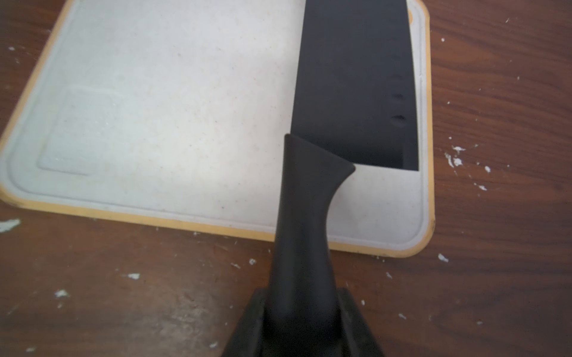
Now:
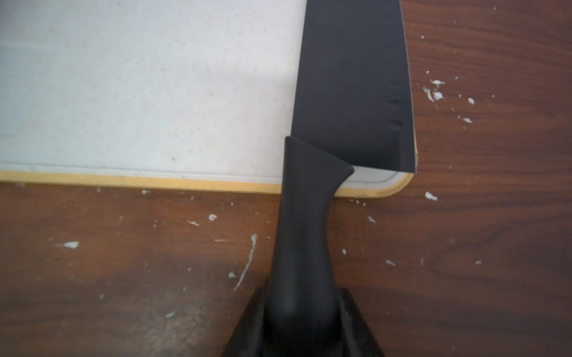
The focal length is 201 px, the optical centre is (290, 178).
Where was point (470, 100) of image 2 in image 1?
[487, 168]
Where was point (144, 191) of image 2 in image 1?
[195, 233]
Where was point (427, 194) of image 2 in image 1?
[440, 255]
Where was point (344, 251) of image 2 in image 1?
[363, 302]
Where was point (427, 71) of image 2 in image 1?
[450, 137]
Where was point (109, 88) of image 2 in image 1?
[169, 136]
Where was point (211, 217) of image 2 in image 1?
[251, 261]
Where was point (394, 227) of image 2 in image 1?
[408, 284]
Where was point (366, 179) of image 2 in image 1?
[387, 239]
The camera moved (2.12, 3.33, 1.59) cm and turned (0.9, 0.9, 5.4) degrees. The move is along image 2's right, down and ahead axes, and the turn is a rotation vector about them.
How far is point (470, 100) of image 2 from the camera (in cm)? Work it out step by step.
Match in image 1: (487, 168)
Lens distortion: small
Corrected for the turn = (487, 168) rotated by (-0.9, -0.9, -5.4) degrees = (479, 153)
Parallax in y = 153 − 100 = 53 px
Pixels from centre = 153 − 178 = -25 px
Depth = (focal length × move down − pixels from centre × move ahead) ÷ parallax = (201 × 3.33 − (-25) × 1.59) ÷ 53 = (669.33 − (-39.75)) ÷ 53 = 709.08 ÷ 53 = 13.4 cm
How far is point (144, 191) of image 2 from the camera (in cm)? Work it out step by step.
Match in image 1: (195, 233)
Lens distortion: small
Corrected for the turn = (195, 233) rotated by (-0.9, -0.9, -5.4) degrees = (196, 246)
Parallax in y = 246 − 191 = 55 px
Pixels from centre = 246 − 178 = 68 px
Depth = (focal length × move down − pixels from centre × move ahead) ÷ parallax = (201 × 3.33 − 68 × 1.59) ÷ 55 = (669.33 − 108.12) ÷ 55 = 561.21 ÷ 55 = 10.2 cm
